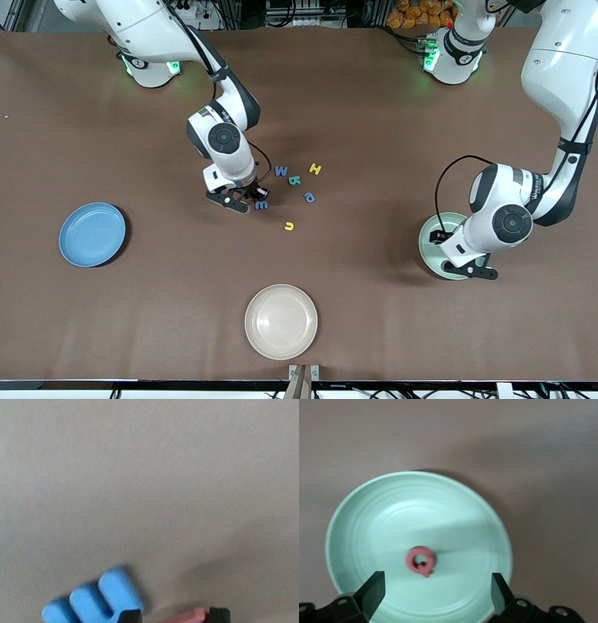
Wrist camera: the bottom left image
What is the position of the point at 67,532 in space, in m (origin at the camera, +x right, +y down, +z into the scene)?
(-0.033, 0.009, 0.189)

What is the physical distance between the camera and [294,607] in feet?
0.597

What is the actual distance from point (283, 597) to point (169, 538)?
0.054 metres

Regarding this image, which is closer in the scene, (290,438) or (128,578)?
(290,438)

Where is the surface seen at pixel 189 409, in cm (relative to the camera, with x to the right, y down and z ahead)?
(1.6, -4.0, 17.2)

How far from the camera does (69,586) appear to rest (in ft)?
0.634

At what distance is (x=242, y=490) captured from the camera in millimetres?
176

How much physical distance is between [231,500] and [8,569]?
0.098 m

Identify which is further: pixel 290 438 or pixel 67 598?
pixel 67 598

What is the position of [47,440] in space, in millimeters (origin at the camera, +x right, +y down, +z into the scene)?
(-41, -29, 182)

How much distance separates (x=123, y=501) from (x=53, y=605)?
0.051m

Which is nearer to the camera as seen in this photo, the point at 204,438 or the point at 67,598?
the point at 204,438

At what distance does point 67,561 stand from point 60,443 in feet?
0.160

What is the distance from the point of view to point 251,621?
186 millimetres

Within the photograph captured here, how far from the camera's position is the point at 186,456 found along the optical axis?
6.93 inches

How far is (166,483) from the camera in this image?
179 millimetres

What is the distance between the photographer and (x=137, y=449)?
17.8cm

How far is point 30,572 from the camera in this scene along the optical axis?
0.194 metres

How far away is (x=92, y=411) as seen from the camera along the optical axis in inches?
7.00

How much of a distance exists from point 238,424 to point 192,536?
49 mm

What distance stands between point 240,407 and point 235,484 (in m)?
0.031
